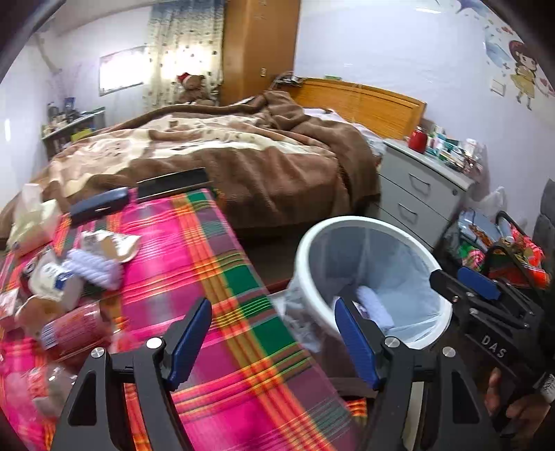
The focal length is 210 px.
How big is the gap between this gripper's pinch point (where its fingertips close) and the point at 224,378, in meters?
0.10

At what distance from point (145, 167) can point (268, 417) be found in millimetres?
626

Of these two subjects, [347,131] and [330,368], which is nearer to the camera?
[330,368]

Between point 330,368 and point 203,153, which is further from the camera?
point 203,153

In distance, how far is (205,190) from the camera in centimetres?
38.5

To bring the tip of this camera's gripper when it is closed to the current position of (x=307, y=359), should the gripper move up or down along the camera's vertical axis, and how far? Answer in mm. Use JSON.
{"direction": "down", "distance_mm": 73}

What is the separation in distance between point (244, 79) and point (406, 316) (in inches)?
81.30

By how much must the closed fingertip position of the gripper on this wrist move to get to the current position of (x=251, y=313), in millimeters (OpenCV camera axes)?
(-24, 36, 79)

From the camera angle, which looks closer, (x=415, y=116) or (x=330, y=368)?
(x=330, y=368)

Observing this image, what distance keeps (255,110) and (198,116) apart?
1.359ft

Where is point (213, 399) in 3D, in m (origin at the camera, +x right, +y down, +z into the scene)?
(-0.051, 0.130, 0.138)

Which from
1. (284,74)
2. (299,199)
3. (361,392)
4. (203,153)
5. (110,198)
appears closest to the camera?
(361,392)

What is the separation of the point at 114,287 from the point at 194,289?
102 mm

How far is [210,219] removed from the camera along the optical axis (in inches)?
12.53

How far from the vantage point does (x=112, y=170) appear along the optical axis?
501 mm

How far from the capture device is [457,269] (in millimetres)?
419

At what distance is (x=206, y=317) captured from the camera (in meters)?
0.10

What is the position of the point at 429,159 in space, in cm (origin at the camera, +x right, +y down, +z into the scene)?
(59.4, -32.6, 61.4)

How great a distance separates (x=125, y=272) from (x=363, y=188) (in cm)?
83.3

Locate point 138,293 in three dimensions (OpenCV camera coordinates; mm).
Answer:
(-157, 57, 205)

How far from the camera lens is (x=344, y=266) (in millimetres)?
391

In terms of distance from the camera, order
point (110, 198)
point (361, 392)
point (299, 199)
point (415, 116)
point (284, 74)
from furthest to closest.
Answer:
point (284, 74), point (415, 116), point (299, 199), point (110, 198), point (361, 392)

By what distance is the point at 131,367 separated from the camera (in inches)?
2.29

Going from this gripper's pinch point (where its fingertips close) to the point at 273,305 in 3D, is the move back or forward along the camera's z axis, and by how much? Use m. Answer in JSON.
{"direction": "forward", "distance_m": 0.089}

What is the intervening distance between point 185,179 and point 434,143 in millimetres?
1099

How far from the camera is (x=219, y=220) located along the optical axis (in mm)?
318

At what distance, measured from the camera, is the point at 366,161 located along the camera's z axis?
0.75m
